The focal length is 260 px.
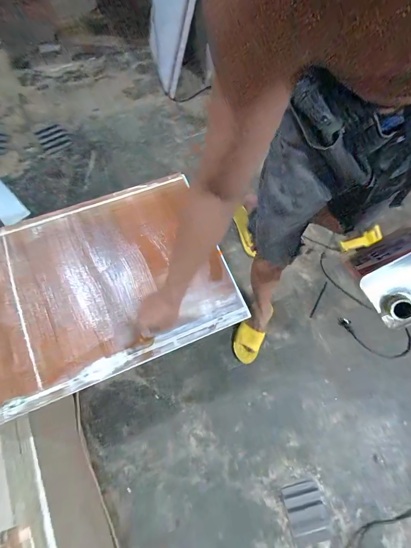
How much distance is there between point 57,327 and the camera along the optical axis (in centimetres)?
67.7

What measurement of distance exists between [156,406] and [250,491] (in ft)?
1.500

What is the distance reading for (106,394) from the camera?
1.037 metres

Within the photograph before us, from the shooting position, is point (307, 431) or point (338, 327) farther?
point (338, 327)

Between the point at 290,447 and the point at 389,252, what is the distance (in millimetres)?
880

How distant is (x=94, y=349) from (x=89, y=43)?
2.119 metres

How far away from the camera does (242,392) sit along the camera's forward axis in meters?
1.060

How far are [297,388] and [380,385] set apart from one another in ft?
1.178

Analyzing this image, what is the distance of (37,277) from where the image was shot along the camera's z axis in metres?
0.731

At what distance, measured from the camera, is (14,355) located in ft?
2.203

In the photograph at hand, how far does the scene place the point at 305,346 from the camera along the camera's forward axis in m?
1.155

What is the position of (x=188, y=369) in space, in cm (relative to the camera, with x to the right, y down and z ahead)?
(-7.1, 38.7, 106.8)

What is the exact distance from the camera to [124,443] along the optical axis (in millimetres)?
974

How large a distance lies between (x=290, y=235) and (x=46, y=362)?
2.171 ft

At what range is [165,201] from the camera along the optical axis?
32.62 inches

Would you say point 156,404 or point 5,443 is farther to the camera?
point 156,404

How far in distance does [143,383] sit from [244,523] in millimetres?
604

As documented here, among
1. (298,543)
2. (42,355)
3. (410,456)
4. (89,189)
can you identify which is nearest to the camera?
(42,355)

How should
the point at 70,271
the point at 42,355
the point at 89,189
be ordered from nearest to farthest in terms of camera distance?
1. the point at 42,355
2. the point at 70,271
3. the point at 89,189

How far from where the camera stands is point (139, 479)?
0.949m

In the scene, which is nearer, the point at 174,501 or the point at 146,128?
the point at 174,501

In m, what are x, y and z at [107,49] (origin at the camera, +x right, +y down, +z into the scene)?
(-0.689, -1.572, 1.841)

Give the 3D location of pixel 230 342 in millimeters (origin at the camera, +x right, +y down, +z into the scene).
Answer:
(105, 287, 1095)
